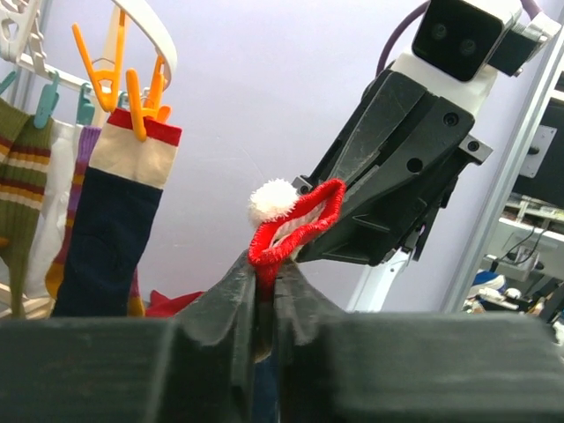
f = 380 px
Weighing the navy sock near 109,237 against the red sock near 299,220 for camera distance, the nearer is the red sock.
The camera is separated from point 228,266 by 83.3 cm.
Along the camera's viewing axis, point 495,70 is 22.0 cm out.
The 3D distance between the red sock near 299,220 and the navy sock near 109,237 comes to 24.8 cm.
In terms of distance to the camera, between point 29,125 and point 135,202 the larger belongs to point 29,125.
